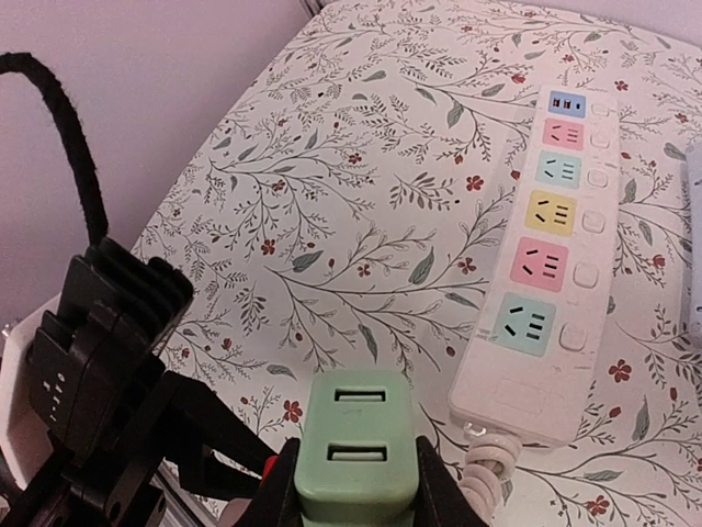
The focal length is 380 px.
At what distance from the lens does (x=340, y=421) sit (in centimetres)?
8.0

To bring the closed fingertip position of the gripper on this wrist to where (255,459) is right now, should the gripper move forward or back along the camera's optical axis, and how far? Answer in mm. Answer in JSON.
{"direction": "forward", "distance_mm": 35}

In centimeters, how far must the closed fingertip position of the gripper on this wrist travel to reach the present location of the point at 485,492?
11.5

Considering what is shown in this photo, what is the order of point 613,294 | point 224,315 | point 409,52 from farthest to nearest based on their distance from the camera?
point 409,52, point 224,315, point 613,294

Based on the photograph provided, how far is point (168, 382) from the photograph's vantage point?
13.6 centimetres

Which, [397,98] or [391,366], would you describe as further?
[397,98]

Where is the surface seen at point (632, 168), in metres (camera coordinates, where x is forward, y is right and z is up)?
(0.261, 0.248, 0.083)

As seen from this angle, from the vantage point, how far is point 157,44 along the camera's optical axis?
42.5 cm

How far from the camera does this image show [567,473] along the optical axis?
0.196 meters

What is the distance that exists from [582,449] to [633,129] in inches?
11.35

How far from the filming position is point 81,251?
1.440ft

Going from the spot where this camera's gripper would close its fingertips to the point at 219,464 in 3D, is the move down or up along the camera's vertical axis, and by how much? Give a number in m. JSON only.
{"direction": "down", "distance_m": 0.038}

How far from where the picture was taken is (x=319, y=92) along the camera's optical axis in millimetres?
451

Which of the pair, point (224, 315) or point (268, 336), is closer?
point (268, 336)

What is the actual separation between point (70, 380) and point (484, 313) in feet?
0.685

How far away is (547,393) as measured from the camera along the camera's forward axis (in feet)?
0.583

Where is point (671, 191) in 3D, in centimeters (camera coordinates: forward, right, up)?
(23.8, 27.7, 6.1)

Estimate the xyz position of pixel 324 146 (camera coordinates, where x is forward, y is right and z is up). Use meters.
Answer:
(0.403, -0.031, 0.128)

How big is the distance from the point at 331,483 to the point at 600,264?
0.713 ft

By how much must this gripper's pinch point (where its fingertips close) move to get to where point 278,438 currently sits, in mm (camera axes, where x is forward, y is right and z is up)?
(191, -63, -94)

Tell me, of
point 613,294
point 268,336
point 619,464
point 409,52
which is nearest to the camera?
point 619,464

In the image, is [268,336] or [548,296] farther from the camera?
[268,336]

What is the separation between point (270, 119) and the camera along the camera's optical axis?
46.5cm

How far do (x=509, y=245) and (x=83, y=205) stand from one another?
231 millimetres

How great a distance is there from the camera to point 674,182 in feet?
0.787

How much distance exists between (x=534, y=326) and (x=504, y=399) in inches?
1.83

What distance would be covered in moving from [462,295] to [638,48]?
380 millimetres
